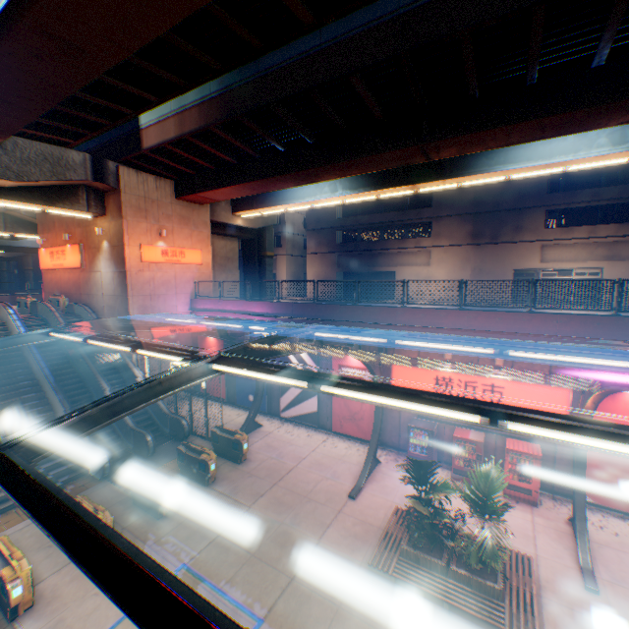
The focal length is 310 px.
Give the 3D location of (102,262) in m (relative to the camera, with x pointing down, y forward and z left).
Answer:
(-3.30, 20.12, 13.55)

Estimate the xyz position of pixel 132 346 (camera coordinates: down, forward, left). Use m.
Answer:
(0.78, 7.67, 4.45)

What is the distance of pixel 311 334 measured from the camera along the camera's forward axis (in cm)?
898

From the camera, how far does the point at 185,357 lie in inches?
261

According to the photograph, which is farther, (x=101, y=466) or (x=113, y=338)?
(x=101, y=466)

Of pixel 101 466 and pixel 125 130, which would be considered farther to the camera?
pixel 125 130

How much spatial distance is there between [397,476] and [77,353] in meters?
18.2

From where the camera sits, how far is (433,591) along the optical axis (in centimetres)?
795

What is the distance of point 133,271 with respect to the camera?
1903cm

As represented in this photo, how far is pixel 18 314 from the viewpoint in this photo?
690 inches

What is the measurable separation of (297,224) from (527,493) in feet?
129

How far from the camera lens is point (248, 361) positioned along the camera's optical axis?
572 centimetres

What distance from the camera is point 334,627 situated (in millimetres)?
7695

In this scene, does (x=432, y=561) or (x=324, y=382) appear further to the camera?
(x=432, y=561)

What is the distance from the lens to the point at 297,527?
35.5 feet

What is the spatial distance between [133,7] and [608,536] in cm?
1933

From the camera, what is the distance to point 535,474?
1162 cm

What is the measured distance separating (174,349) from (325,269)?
34231 millimetres

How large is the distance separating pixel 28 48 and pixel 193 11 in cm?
434

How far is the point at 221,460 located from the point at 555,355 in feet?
45.8

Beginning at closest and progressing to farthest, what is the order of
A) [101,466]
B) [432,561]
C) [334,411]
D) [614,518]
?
[432,561]
[614,518]
[101,466]
[334,411]

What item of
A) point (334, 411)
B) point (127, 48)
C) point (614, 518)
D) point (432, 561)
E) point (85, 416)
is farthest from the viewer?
point (334, 411)

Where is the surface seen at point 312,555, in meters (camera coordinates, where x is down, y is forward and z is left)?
(7.44, 9.70, 0.08)
